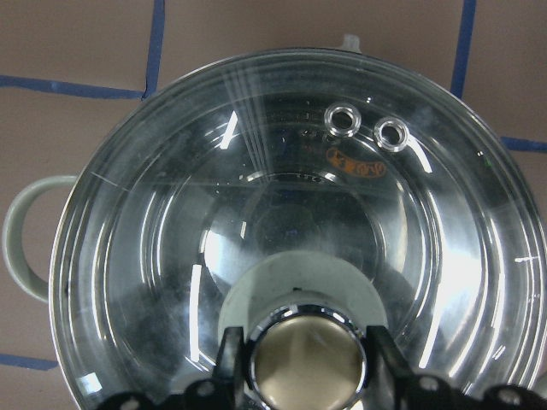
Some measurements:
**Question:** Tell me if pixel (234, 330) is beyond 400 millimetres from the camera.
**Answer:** No

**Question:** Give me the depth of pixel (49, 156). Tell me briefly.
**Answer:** Depth: 325 millimetres.

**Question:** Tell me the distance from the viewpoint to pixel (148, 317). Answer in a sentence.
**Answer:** Its depth is about 235 millimetres.

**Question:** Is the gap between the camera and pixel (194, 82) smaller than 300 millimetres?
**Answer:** Yes

